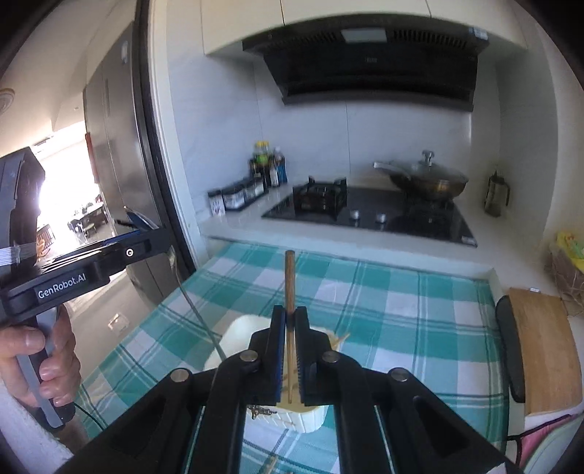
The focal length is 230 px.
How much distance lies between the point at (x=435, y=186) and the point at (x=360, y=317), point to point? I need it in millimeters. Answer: 465
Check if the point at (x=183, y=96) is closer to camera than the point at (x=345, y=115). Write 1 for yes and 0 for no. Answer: 1
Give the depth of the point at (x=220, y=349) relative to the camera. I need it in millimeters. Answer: 280
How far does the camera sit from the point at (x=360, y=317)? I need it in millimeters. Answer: 444
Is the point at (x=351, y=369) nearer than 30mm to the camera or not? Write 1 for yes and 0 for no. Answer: 0
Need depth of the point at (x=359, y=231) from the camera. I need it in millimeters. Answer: 643
